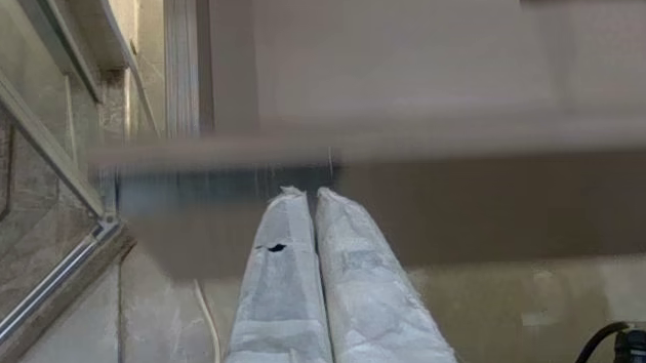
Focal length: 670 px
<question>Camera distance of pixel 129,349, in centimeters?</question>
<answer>65.3 centimeters.</answer>
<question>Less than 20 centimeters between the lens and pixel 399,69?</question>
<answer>No.</answer>
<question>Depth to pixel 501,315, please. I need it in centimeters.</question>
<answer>70.7 centimeters.</answer>
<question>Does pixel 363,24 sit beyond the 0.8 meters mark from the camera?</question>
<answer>No.</answer>
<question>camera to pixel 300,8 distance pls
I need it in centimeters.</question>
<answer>50.5 centimeters.</answer>
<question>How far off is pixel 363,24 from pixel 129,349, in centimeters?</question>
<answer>39.7 centimeters.</answer>
